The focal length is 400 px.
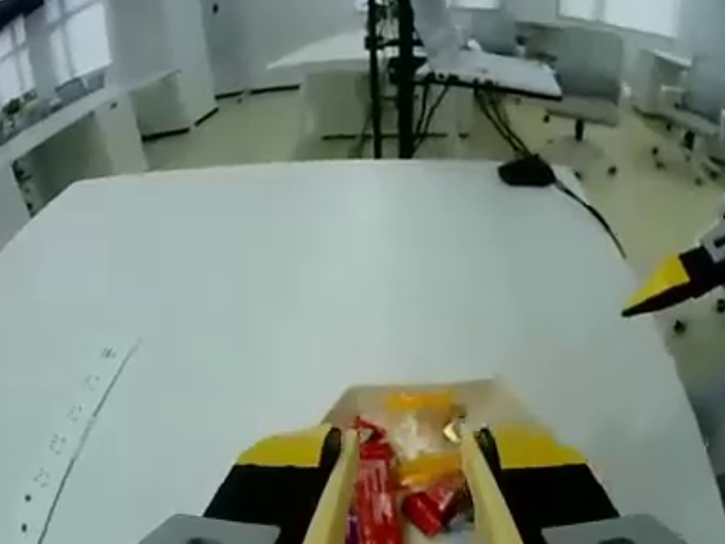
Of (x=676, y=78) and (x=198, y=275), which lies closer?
(x=198, y=275)

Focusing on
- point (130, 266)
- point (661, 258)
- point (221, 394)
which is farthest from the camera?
point (661, 258)

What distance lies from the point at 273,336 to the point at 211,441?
0.13m

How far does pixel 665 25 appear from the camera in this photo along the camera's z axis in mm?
2876

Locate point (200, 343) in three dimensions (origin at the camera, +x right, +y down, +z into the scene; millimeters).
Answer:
(-172, 75, 392)

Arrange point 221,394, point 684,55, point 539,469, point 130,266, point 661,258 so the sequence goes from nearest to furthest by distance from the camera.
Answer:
point 539,469 < point 221,394 < point 130,266 < point 661,258 < point 684,55

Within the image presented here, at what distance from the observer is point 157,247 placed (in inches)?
21.64

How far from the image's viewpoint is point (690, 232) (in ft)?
5.30

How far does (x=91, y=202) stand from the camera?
0.73 m

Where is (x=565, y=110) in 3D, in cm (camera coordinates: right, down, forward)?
(120.9, -98.0, 203.2)

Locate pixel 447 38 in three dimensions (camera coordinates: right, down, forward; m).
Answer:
(0.169, -0.494, 0.725)

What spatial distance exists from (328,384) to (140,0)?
443.0cm

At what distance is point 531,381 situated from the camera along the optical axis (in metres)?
0.32

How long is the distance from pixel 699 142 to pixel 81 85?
5994 millimetres

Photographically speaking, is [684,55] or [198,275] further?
[684,55]

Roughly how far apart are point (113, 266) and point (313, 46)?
250.1 centimetres

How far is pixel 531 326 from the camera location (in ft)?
1.20

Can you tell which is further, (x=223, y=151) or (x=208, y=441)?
(x=223, y=151)

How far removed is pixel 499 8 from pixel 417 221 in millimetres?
4118

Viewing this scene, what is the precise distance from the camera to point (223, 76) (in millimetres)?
4155

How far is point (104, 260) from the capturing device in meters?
0.54

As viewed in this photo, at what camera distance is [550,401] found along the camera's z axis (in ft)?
0.97

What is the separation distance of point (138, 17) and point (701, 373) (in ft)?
16.59
